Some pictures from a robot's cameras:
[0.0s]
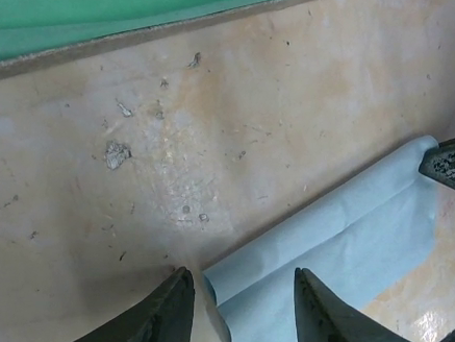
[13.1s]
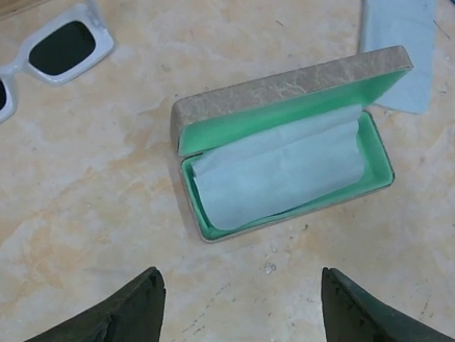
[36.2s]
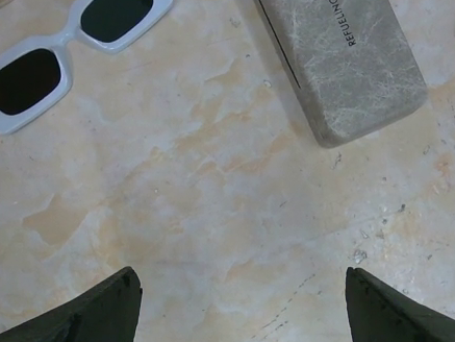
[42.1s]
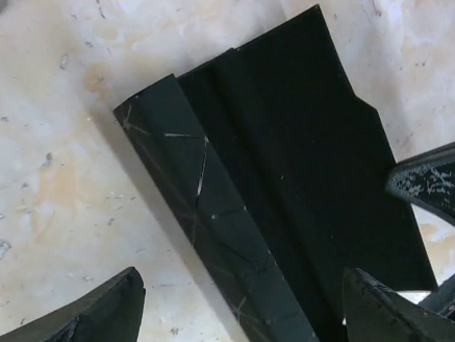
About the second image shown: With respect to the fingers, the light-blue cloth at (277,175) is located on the right.
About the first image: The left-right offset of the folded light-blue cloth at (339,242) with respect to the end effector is 0.045 meters to the right.
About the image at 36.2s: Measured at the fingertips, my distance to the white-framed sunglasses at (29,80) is 0.210 meters.
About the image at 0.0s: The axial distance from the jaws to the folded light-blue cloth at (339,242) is 0.037 meters.
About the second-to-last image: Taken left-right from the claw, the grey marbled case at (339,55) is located 0.056 meters to the right.
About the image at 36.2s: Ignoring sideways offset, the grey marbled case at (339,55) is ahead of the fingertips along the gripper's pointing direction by 0.149 meters.
